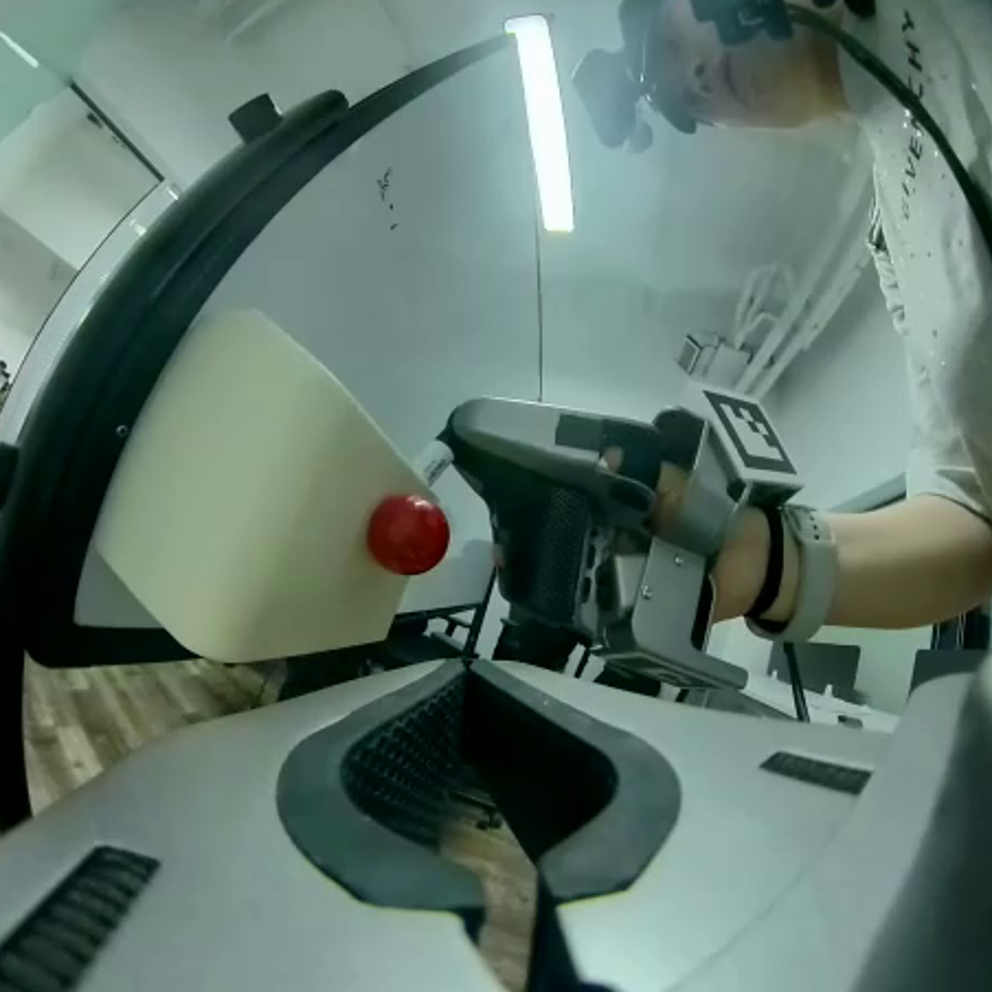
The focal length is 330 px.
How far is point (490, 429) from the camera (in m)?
0.161
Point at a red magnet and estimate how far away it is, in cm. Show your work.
Pixel: (407, 538)
Edge pixels: (367, 534), (448, 534)
Apparent size = 448 − 367 = 81 px
True size ≈ 3.0 cm
Distance from the camera = focal length × true size ÷ apparent size = 330 × 3.0 ÷ 81 = 12.2 cm
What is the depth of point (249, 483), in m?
0.082
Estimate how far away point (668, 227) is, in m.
1.840
